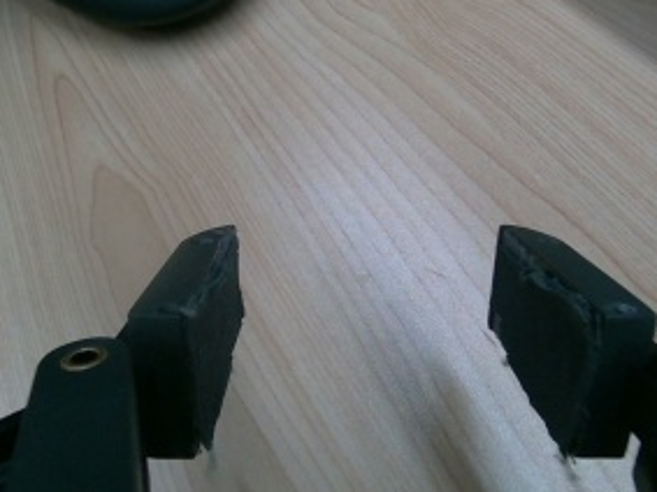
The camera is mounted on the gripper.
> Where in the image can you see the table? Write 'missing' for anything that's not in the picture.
(393, 107)
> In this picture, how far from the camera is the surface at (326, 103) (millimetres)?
Looks like 192mm.
